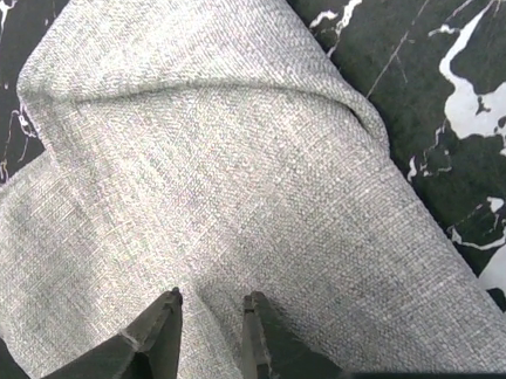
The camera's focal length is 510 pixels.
**How far am I from the cloth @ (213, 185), measured at the fingertips in cm? A rough figure will do.**
3

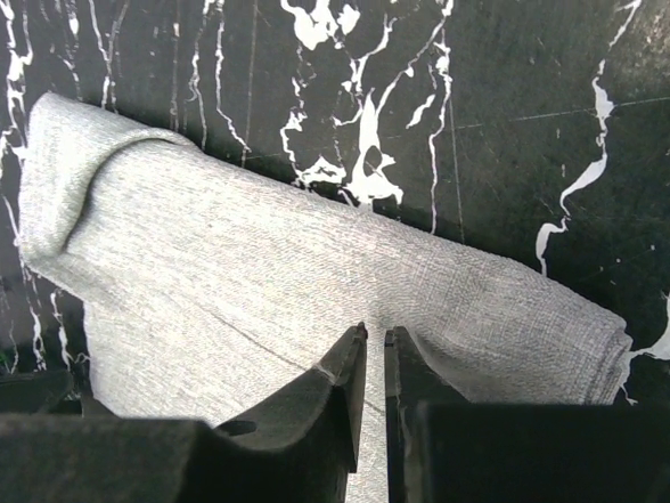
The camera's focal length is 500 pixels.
**How far am I from the cloth @ (223, 268), measured at the fingertips in cm? A rough figure will do.**
7

